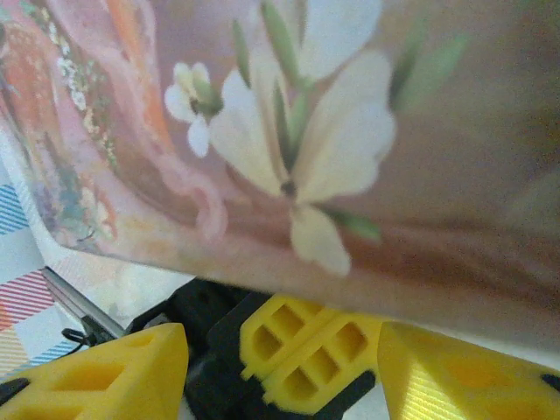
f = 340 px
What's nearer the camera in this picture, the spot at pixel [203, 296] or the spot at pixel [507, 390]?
the spot at pixel [507, 390]
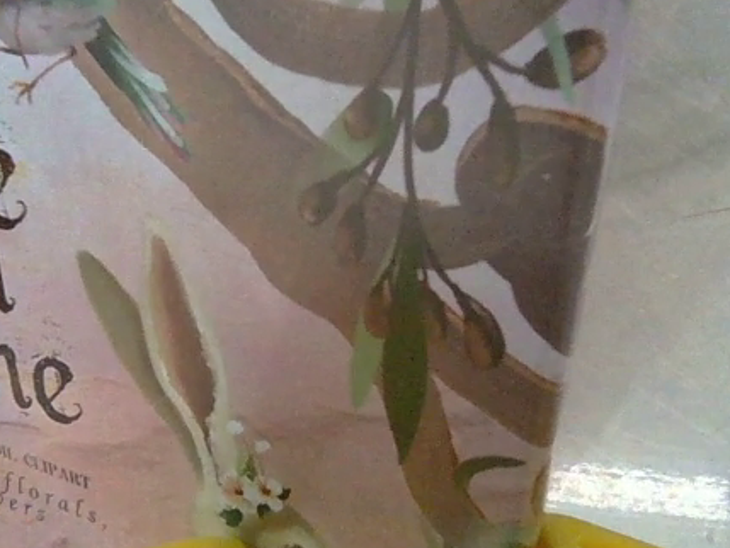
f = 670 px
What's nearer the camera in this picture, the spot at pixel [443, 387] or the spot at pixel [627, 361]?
the spot at pixel [443, 387]
